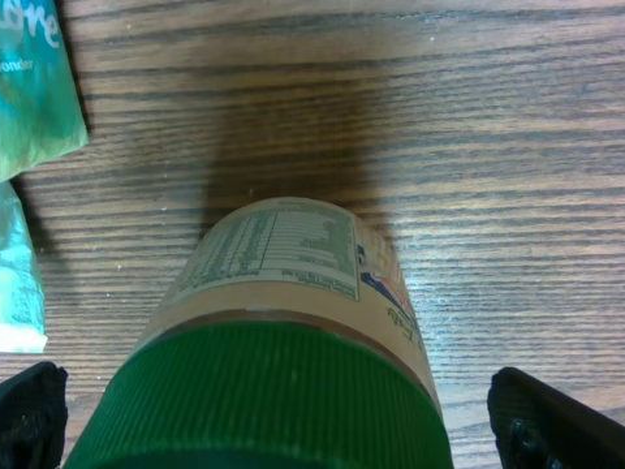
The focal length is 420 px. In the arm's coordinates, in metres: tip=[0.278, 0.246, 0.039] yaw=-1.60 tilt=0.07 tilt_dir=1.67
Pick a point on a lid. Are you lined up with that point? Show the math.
Lid: at (244, 392)
Spot straight below the gripper: (298, 278)
Gap right in the picture ≈ -0.005 m
Gap up in the picture ≈ 0.026 m, ignoring height (the point only appears below the landing spot because of the viewpoint)
Picture right, in the arm's axes = (cos(yaw), sin(yaw)) = (cos(-1.60), sin(-1.60)) = (-0.029, -1.000)
Picture up, in the arm's axes = (-sin(yaw), cos(yaw)) = (1.000, -0.029)
Move = gap right * picture right + gap up * picture up = -0.005 * (-0.029, -1.000) + 0.026 * (1.000, -0.029) = (0.026, 0.004) m
Goal = tip + move = (0.278, 0.246) + (0.026, 0.004) = (0.304, 0.250) m
Distance to move = sqrt(0.026^2 + 0.004^2) = 0.026 m
Lined up (within 0.02 m)? 0.026 >= 0.02, so no
